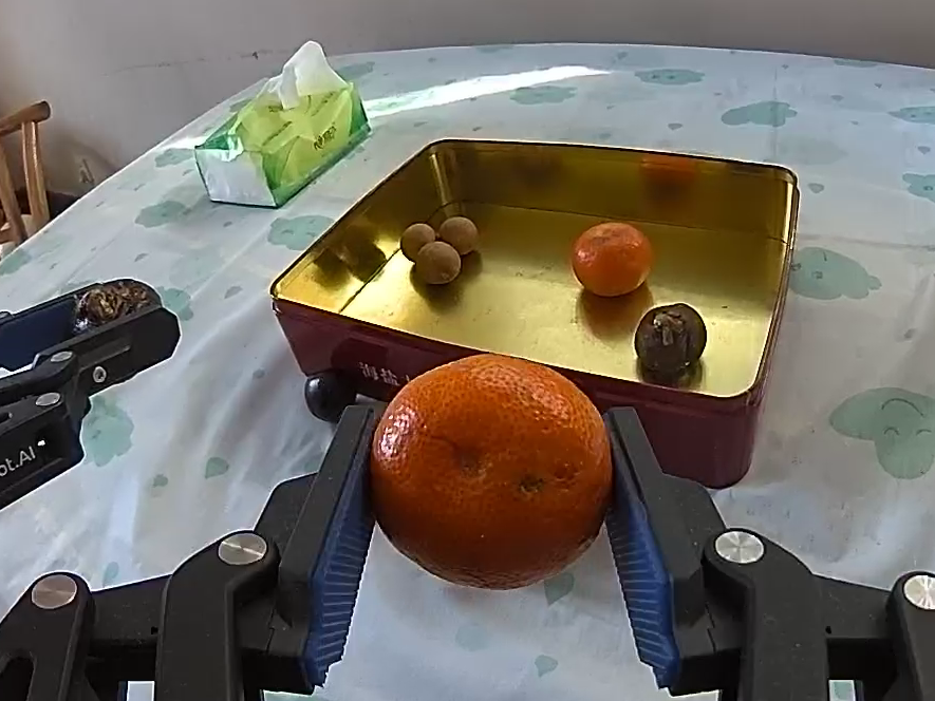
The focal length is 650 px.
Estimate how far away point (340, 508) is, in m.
0.088
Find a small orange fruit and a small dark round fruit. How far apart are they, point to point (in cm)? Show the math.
Small orange fruit: pixel (613, 252), depth ≈ 32.8 cm
Small dark round fruit: pixel (672, 334), depth ≈ 28.4 cm
Difference in the image plane ≈ 4.2 cm
Depth difference = 32.8 − 28.4 = 4.4 cm
Total distance = √(difference in the image plane² + depth difference²) = √(4.2² + 4.4²) = 6.1 cm
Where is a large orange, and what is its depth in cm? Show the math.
Pixel: (490, 453)
Opposite edges: (370, 471), (611, 471)
Size in pixels = 611 − 370 = 241 px
Physical size ≈ 3.9 cm
Depth = focal length × physical size ÷ size in pixels = 650 × 3.9 ÷ 241 = 10.5 cm
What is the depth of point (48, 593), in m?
0.060
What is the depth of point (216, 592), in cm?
6.7
